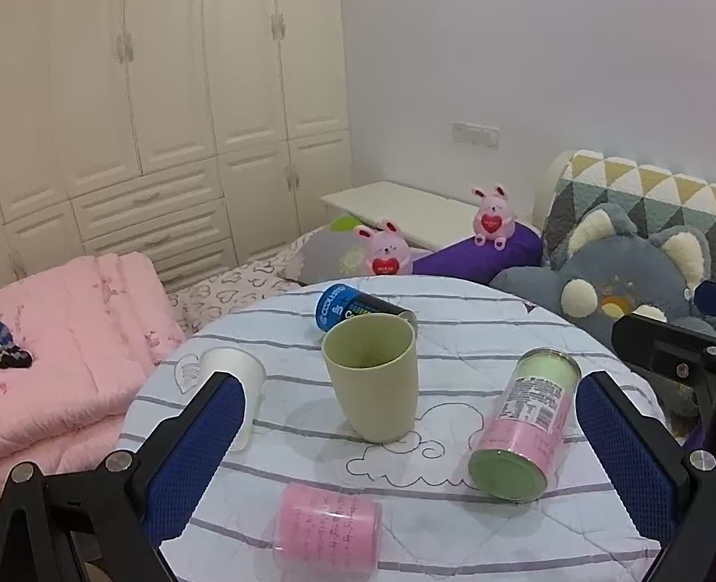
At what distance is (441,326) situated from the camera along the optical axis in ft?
1.644

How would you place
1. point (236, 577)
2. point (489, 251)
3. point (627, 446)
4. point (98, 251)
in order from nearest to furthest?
point (627, 446), point (236, 577), point (489, 251), point (98, 251)

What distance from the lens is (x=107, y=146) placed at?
5.033ft

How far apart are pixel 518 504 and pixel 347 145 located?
223.3 centimetres

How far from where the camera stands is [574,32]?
0.925m

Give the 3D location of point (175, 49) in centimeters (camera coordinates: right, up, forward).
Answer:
(-91.0, 110.9, 151.6)

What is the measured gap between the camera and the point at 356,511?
9.49 inches

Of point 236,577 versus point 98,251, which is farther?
point 98,251

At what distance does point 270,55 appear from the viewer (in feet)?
5.846

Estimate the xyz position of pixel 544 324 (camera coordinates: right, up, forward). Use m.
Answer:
(0.235, -0.046, 0.472)

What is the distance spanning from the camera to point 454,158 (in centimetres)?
160.3

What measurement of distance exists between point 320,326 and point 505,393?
0.245 m

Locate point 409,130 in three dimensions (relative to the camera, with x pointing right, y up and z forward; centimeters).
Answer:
(23.2, 75.7, 177.7)

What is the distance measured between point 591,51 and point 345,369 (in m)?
1.219

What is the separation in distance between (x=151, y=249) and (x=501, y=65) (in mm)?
1789

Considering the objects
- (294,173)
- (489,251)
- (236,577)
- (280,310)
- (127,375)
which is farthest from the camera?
(294,173)

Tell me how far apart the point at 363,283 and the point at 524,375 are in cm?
33.9

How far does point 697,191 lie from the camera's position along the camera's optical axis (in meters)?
0.714

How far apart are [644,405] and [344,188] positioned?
218.5cm

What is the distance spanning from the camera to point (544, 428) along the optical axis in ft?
0.880

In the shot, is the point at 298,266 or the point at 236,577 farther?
the point at 298,266

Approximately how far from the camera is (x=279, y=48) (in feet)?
5.878
